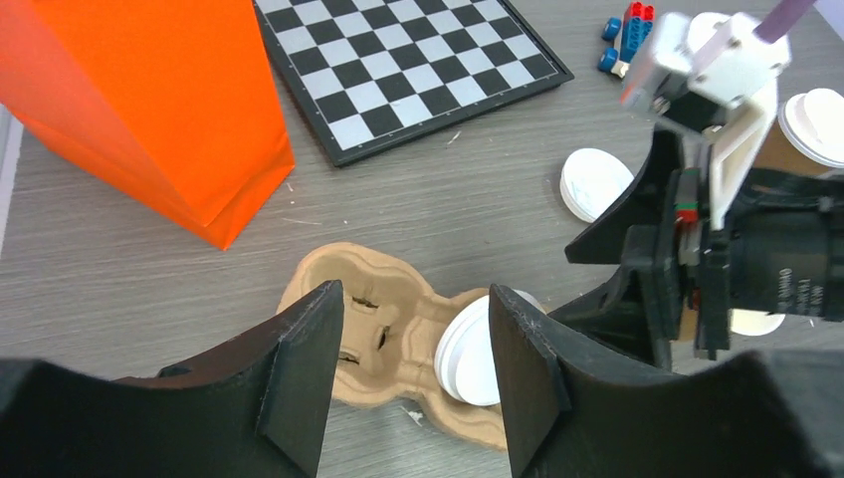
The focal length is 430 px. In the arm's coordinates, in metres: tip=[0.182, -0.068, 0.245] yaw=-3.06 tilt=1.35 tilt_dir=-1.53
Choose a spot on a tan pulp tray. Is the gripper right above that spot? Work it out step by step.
Tan pulp tray: at (396, 319)
Spot straight below the gripper: (383, 377)
Offset right in the picture ≈ 0.010 m
Offset up in the picture ≈ 0.047 m
Picture right, in the arm's axes = (cos(yaw), sin(yaw)) = (cos(-3.06), sin(-3.06)) = (-0.997, -0.082)
Picture up, in the arm's axes = (-sin(yaw), cos(yaw)) = (0.082, -0.997)
Move = offset right × picture right + offset up × picture up = 0.010 × (-0.997, -0.082) + 0.047 × (0.082, -0.997) = (-0.006, -0.048) m
Target = tip + move = (0.182, -0.068) + (-0.006, -0.048) = (0.176, -0.116) m
Length of the move = √((-0.006)² + (-0.048)²) = 0.048 m
Lined up (within 0.02 m)? 0.048 ≥ 0.02, so no
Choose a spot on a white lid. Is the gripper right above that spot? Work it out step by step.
White lid: at (596, 178)
Spot straight below the gripper: (383, 377)
Offset right in the picture ≈ 0.230 m
Offset up in the picture ≈ 0.224 m
Picture right, in the arm's axes = (cos(yaw), sin(yaw)) = (cos(-3.06), sin(-3.06)) = (-0.997, -0.082)
Picture up, in the arm's axes = (-sin(yaw), cos(yaw)) = (0.082, -0.997)
Move = offset right × picture right + offset up × picture up = 0.230 × (-0.997, -0.082) + 0.224 × (0.082, -0.997) = (-0.211, -0.242) m
Target = tip + move = (0.182, -0.068) + (-0.211, -0.242) = (-0.029, -0.310) m
Length of the move = √((-0.211)² + (-0.242)²) = 0.321 m
Lined up (within 0.02 m)? 0.321 ≥ 0.02, so no
